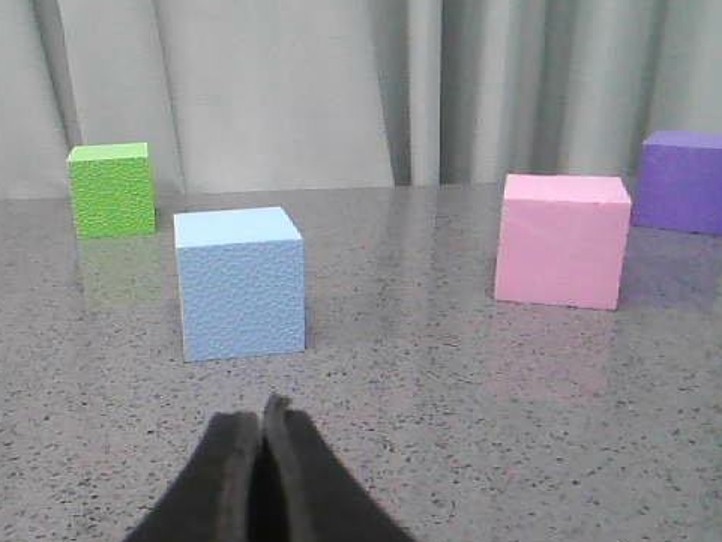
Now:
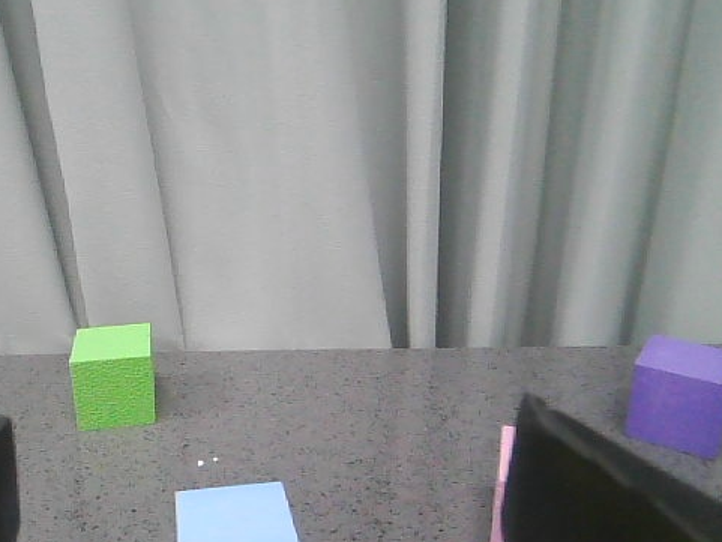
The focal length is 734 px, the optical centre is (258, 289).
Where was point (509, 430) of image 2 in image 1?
[514, 175]
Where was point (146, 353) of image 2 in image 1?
[144, 155]
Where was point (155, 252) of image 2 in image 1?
[153, 84]
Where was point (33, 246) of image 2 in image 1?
[30, 79]
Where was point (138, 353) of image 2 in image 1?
[136, 155]
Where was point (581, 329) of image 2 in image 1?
[587, 164]
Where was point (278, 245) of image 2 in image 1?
[278, 77]
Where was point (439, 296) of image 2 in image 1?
[442, 137]
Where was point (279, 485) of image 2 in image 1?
[279, 208]
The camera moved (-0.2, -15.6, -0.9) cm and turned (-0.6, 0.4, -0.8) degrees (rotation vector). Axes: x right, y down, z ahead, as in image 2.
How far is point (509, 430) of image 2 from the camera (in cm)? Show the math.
Match in image 1: (514, 175)
Lens distortion: small
Corrected for the turn = (514, 175) rotated by (0.6, -0.4, 0.8) degrees = (510, 171)
Shift in y = 171 - 430 = -259 px
Pixels from centre = 171 - 289 = -118 px
Depth = (focal length * move down - pixels from centre * move ahead) / shift = (734 * (-15.6) - (-118) * (-0.9)) / (-259) = (-11450.4 - 106.2) / (-259) = -11556.6 / (-259) = 44.6 cm
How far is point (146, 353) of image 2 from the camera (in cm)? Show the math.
Match in image 1: (144, 155)
Lens distortion: small
Corrected for the turn = (144, 155) rotated by (0.6, -0.4, 0.8) degrees = (140, 145)
Shift in y = 145 - 353 = -208 px
Pixels from centre = 145 - 289 = -144 px
Depth = (focal length * move down - pixels from centre * move ahead) / shift = (734 * (-15.6) - (-144) * (-0.9)) / (-208) = (-11450.4 - 129.6) / (-208) = -11580 / (-208) = 55.7 cm
